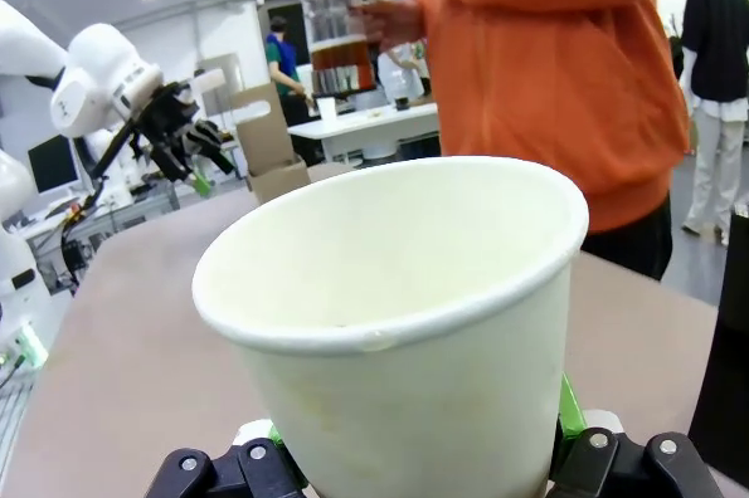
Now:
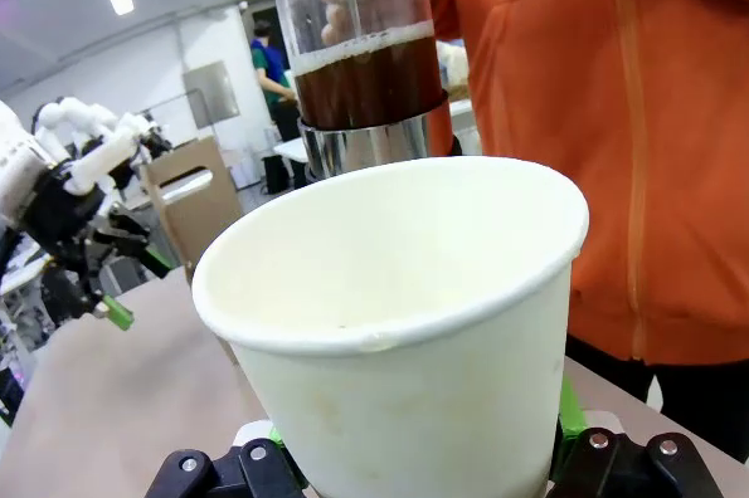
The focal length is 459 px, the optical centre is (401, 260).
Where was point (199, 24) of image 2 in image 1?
[216, 15]
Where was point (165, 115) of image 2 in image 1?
hidden
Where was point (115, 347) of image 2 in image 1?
[170, 238]
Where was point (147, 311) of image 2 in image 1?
[194, 219]
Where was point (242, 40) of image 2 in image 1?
[256, 35]
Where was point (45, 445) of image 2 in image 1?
[115, 289]
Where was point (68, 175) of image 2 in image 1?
[184, 89]
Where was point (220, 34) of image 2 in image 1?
[236, 27]
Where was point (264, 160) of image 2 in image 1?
hidden
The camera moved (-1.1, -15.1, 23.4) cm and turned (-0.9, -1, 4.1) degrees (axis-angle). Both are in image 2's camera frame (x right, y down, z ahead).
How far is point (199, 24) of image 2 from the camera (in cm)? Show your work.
Match in image 1: (216, 15)
Lens distortion: too large to triangulate
Estimated depth: about 512.9 cm
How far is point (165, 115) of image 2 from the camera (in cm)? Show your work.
Match in image 1: hidden, so can't triangulate
Estimated depth: about 523.6 cm
